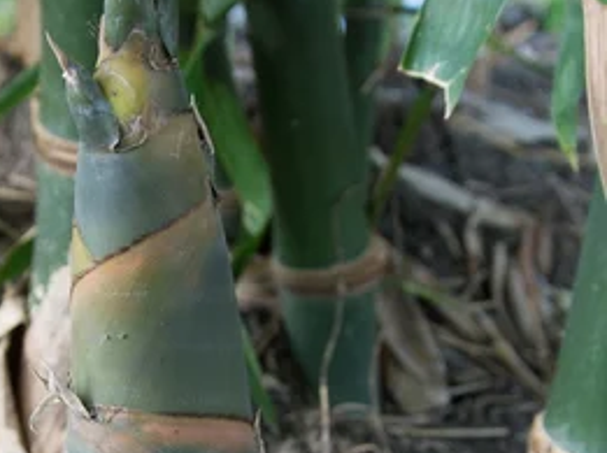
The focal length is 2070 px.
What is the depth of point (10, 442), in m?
1.00
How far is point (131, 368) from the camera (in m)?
0.66
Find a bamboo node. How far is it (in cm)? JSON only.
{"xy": [338, 275], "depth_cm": 105.0}
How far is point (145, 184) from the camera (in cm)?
64.3
